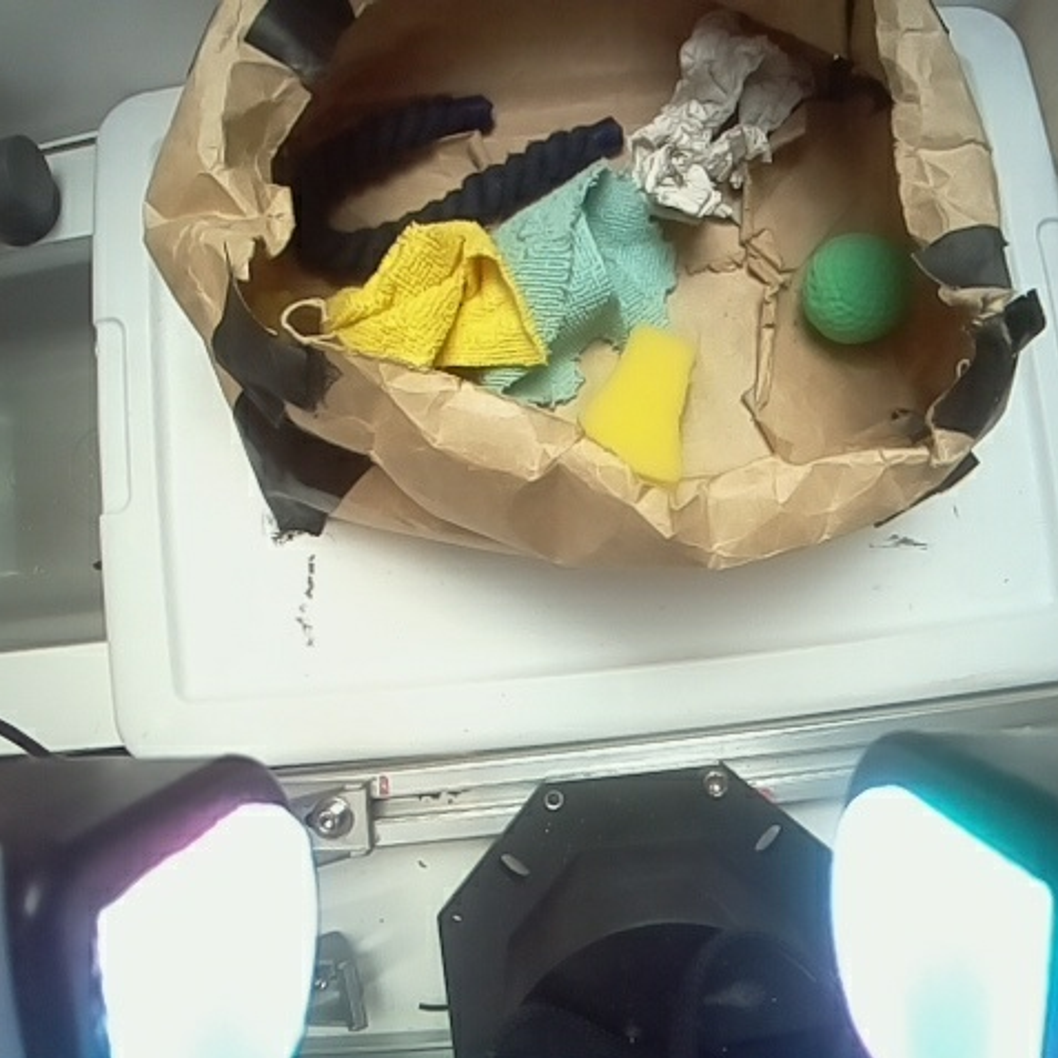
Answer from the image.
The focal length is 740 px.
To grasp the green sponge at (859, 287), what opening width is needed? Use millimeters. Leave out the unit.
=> 39
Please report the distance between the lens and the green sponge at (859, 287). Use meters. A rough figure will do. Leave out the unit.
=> 0.26
